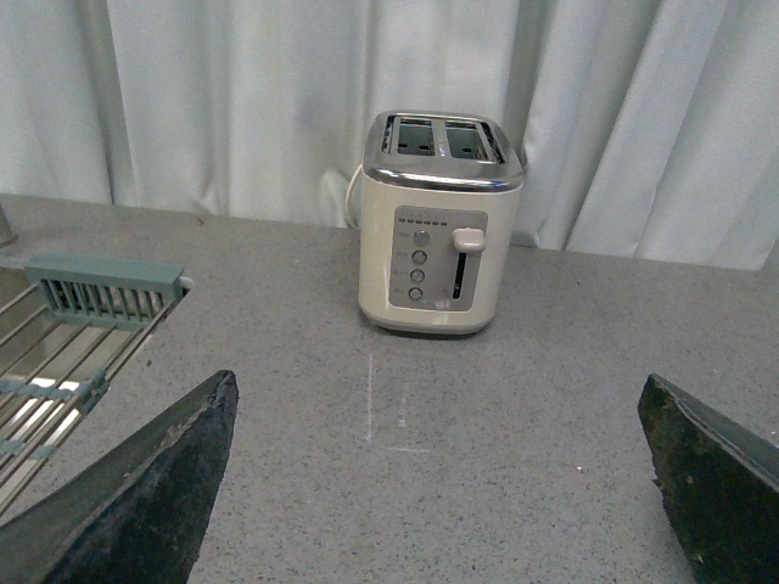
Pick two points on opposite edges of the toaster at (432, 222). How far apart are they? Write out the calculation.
Actual size ≈ 13.9 cm
Edges: (361, 217), (510, 229)
Size in the image = √((510 − 361)² + (229 − 217)²) = 149 px
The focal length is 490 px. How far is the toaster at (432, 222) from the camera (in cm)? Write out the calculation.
Distance from the camera = focal length × actual size ÷ size in the image = 490 × 13.9 ÷ 149 = 45.7 cm
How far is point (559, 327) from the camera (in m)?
0.556
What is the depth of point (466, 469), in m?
0.383
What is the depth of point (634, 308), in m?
0.602
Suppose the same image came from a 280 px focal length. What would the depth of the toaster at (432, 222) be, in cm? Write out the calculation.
Distance from the camera = focal length × actual size ÷ size in the image = 280 × 13.9 ÷ 149 = 26.1 cm
